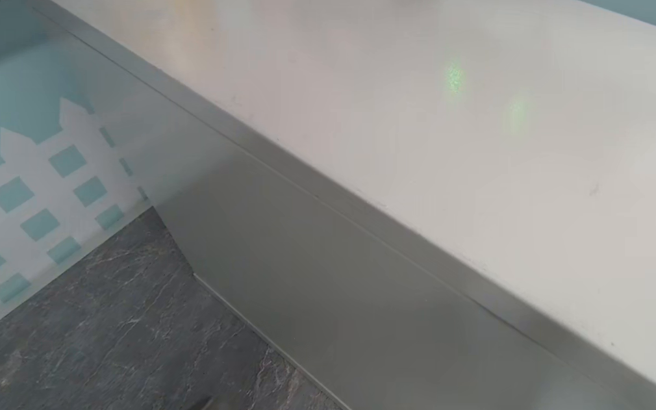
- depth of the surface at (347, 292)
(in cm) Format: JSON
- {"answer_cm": 24.6}
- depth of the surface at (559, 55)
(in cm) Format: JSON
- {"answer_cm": 21.3}
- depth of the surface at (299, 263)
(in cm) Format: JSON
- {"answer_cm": 27.6}
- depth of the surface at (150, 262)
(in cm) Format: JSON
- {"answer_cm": 62.4}
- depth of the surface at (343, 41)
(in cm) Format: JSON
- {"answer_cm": 24.2}
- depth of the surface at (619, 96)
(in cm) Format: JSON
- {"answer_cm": 18.6}
